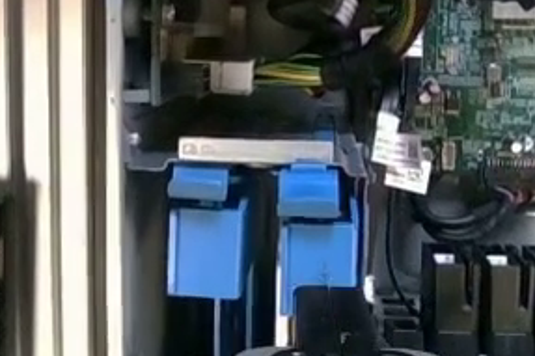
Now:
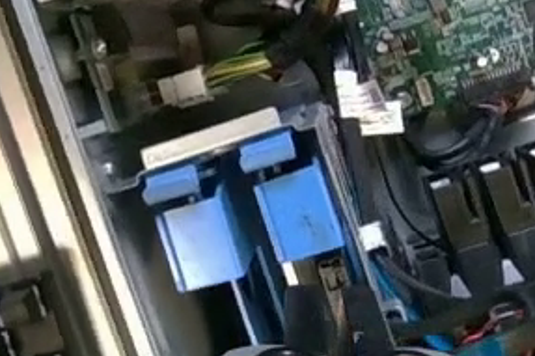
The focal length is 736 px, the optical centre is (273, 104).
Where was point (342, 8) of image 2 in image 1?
[410, 52]
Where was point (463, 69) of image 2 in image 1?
[493, 147]
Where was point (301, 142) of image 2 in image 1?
[346, 187]
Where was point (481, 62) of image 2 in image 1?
[515, 147]
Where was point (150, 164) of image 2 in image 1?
[183, 154]
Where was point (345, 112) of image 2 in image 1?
[377, 156]
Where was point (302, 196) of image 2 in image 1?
[327, 241]
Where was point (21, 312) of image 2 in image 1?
out of view
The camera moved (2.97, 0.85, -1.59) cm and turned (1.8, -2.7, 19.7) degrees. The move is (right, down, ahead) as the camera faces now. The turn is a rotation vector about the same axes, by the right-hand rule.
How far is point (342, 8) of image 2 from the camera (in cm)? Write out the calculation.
In image 1: (410, 52)
Lens distortion: small
Corrected for the turn = (410, 52) rotated by (-1.8, 2.7, -19.7) degrees = (423, 25)
Shift in x = 423 − 342 = 81 px
Pixels from centre = 423 − 273 = 150 px
Depth = (focal length × move right − pixels from centre × move ahead) ÷ shift = (736 × 2.97 − 150 × (-1.59)) ÷ 81 = (2185.92 − (-238.5)) ÷ 81 = 2424.42 ÷ 81 = 29.9 cm
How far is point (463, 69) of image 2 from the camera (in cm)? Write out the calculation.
In image 1: (493, 147)
Lens distortion: small
Corrected for the turn = (493, 147) rotated by (-1.8, 2.7, -19.7) degrees = (536, 87)
Shift in x = 536 − 463 = 73 px
Pixels from centre = 536 − 273 = 263 px
Depth = (focal length × move right − pixels from centre × move ahead) ÷ shift = (736 × 2.97 − 263 × (-1.59)) ÷ 73 = (2185.92 − (-418.17)) ÷ 73 = 2604.09 ÷ 73 = 35.7 cm
